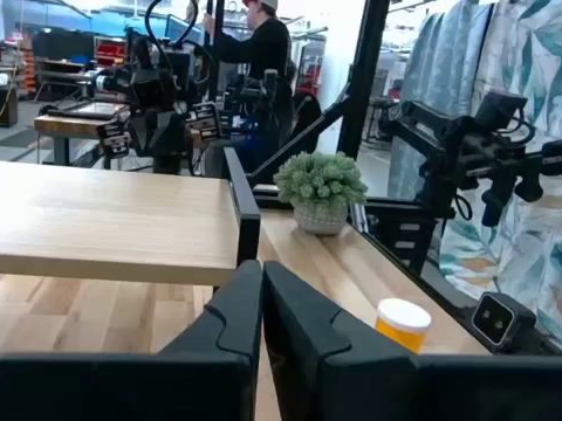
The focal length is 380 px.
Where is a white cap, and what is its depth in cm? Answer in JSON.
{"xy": [398, 311], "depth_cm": 36.9}
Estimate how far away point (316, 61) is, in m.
4.635
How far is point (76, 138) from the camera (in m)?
1.784
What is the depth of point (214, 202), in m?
0.325
